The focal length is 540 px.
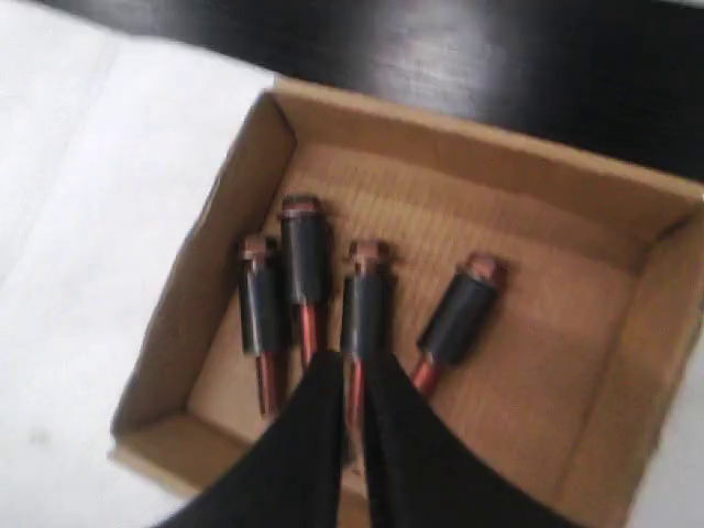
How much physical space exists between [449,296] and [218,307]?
0.317 ft

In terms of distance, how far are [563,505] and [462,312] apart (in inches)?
2.86

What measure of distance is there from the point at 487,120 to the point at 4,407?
25.3 centimetres

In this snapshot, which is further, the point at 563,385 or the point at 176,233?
the point at 176,233

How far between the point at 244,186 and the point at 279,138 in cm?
2.6

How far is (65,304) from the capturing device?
25.2 centimetres

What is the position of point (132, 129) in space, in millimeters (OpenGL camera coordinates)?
(-106, 53, -261)

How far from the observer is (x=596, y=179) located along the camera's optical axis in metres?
0.185

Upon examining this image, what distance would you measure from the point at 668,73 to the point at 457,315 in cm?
12.7

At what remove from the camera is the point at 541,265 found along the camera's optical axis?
21.2 cm

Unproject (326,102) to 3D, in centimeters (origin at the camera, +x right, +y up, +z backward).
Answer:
(-1.0, 5.1, -20.2)

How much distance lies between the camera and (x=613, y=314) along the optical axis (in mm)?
203

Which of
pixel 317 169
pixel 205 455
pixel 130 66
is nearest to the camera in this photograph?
pixel 205 455

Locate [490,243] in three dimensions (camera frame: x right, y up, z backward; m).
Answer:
(0.055, -0.002, -0.217)

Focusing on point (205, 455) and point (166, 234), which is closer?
point (205, 455)

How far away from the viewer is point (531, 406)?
0.674 ft

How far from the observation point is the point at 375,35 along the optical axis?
9.69 inches

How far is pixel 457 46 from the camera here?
236 millimetres

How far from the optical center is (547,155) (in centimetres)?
18.5

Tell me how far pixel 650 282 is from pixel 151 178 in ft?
0.703

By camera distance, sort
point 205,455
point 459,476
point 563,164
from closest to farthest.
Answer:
point 459,476
point 563,164
point 205,455

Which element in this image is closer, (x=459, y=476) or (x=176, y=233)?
(x=459, y=476)

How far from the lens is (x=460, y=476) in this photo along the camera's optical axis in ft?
0.232
